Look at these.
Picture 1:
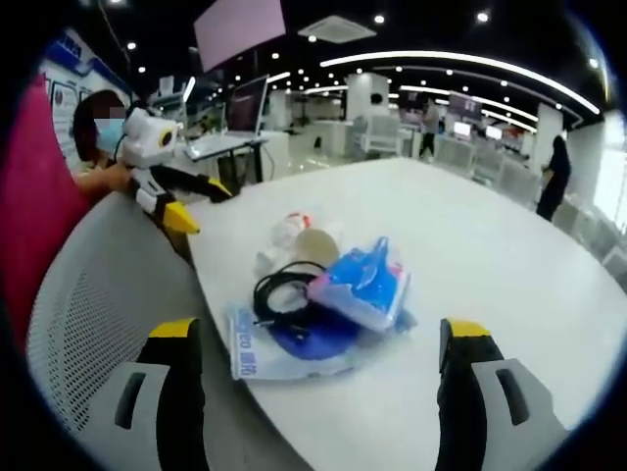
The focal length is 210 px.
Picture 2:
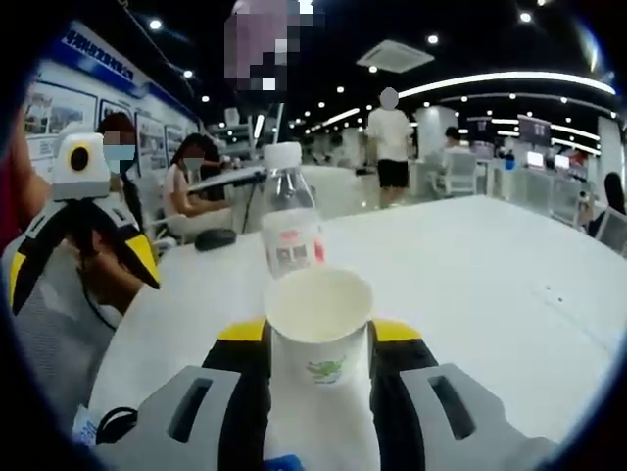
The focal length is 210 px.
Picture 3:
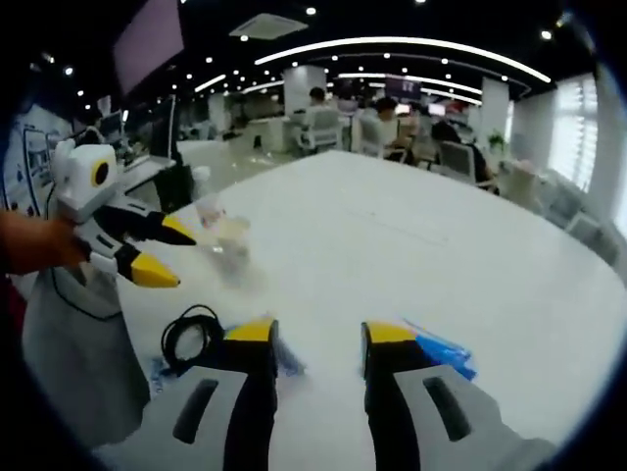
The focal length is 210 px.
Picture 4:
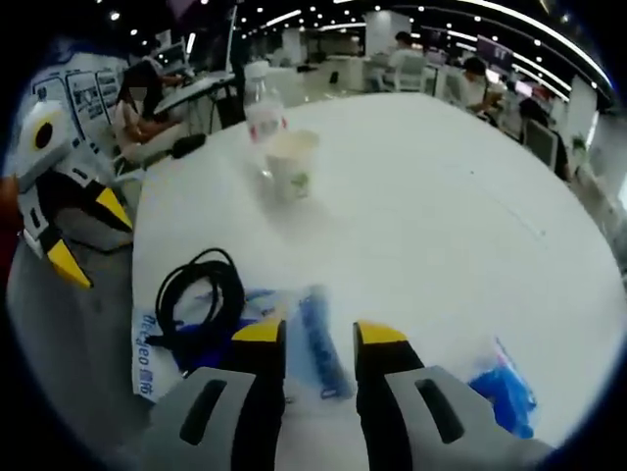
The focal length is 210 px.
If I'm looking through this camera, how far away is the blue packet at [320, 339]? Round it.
16 centimetres
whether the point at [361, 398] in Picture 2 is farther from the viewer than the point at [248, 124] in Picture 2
No
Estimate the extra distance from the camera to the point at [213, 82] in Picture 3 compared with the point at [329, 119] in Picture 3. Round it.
150 centimetres
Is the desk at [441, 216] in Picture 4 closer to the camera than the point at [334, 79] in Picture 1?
Yes
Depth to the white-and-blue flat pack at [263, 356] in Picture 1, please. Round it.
19 centimetres
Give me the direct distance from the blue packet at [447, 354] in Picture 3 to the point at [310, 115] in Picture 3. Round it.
269 centimetres
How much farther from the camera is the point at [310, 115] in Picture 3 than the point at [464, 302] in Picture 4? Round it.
216 centimetres
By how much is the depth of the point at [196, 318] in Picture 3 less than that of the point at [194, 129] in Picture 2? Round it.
363 centimetres
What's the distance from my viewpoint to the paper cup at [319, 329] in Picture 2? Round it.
10 centimetres
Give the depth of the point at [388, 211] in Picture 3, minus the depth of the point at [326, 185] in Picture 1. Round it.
-11 centimetres
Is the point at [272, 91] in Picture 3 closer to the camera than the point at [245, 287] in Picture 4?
No
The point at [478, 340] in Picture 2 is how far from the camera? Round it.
14 centimetres
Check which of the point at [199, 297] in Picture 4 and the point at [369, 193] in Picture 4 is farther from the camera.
The point at [369, 193] in Picture 4
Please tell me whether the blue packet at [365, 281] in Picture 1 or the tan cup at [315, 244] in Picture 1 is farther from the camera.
The tan cup
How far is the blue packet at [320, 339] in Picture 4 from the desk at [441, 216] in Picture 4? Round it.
22 centimetres
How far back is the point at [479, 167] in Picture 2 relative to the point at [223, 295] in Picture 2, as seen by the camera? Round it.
220 centimetres
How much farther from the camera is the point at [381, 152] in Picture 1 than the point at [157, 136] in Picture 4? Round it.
161 centimetres
